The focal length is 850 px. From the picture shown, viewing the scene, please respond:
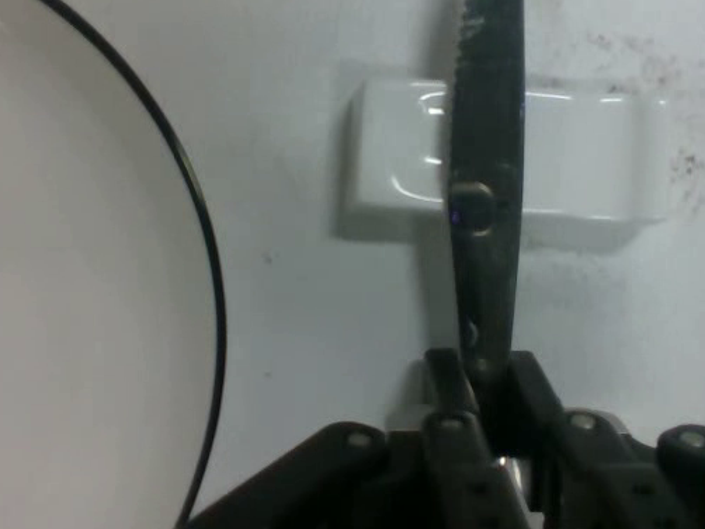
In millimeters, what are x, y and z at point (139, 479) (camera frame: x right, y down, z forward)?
(-50, 50, 200)

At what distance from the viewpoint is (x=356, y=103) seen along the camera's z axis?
0.203 m

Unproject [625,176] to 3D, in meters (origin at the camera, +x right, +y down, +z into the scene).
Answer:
(0.063, -0.021, 0.198)

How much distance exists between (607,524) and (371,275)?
0.352 feet

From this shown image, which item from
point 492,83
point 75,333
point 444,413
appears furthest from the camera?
point 75,333

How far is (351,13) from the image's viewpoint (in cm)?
21.3

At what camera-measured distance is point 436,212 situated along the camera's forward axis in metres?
0.197

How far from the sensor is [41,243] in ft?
0.660

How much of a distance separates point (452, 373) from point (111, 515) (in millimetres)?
89

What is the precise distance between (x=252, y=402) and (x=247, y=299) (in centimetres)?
2.5

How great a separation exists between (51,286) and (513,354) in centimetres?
10.8

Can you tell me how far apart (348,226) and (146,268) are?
5.0 centimetres

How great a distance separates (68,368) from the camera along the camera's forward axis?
20.1 centimetres

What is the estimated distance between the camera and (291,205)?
20.9cm

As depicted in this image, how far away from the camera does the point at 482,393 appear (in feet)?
0.576

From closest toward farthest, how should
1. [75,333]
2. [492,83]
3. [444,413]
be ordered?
[444,413] → [492,83] → [75,333]

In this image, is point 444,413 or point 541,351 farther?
point 541,351

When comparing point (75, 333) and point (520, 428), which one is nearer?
point (520, 428)

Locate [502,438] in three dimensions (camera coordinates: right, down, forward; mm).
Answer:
(30, 35, 174)

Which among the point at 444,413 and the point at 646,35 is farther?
the point at 646,35

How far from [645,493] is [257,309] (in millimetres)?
114

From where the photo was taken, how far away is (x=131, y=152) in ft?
0.658

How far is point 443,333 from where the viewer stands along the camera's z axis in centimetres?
21.0
